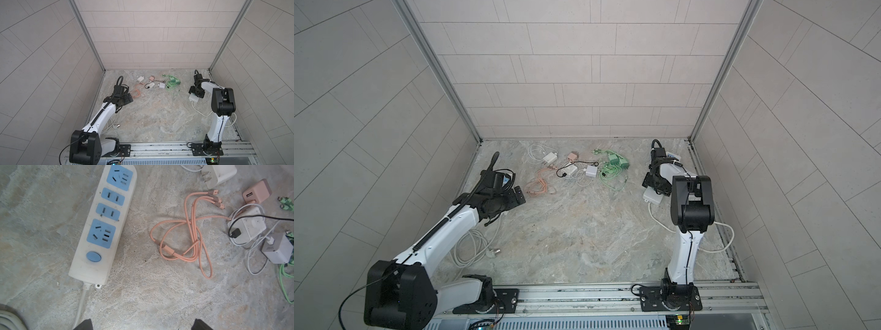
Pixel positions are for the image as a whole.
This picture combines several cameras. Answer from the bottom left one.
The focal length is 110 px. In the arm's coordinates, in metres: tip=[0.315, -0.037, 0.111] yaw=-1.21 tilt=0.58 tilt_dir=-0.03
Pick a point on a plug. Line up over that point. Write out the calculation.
Plug: pixel (218, 173)
Where the gripper would land: (127, 296)
Error right in the picture ≈ 0.177 m
Error up in the picture ≈ 0.228 m
Picture right, in the arm's axes = (cos(yaw), sin(yaw)) = (cos(-1.21), sin(-1.21)) = (0.353, -0.936)
Picture up, in the arm's axes = (-sin(yaw), cos(yaw)) = (0.936, 0.353)
Move = error right * picture right + error up * picture up = 0.177 * (0.353, -0.936) + 0.228 * (0.936, 0.353) = (0.276, -0.085) m
Target = tip + move = (0.315, -0.037) + (0.276, -0.085) = (0.591, -0.122) m
Distance to move = sqrt(0.276^2 + (-0.085)^2) = 0.289 m
Lined up before the move (within 0.02 m)? 0.289 >= 0.02, so no
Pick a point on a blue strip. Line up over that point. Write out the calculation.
Blue strip: pixel (102, 221)
Where the gripper would land: (127, 296)
Error right in the picture ≈ -0.043 m
Error up in the picture ≈ 0.112 m
Picture right, in the arm's axes = (cos(yaw), sin(yaw)) = (cos(-1.21), sin(-1.21)) = (0.353, -0.936)
Picture up, in the arm's axes = (-sin(yaw), cos(yaw)) = (0.936, 0.353)
Move = error right * picture right + error up * picture up = -0.043 * (0.353, -0.936) + 0.112 * (0.936, 0.353) = (0.090, 0.080) m
Target = tip + move = (0.315, -0.037) + (0.090, 0.080) = (0.405, 0.043) m
Distance to move = sqrt(0.090^2 + 0.080^2) = 0.120 m
Lined up before the move (within 0.02 m)? 0.120 >= 0.02, so no
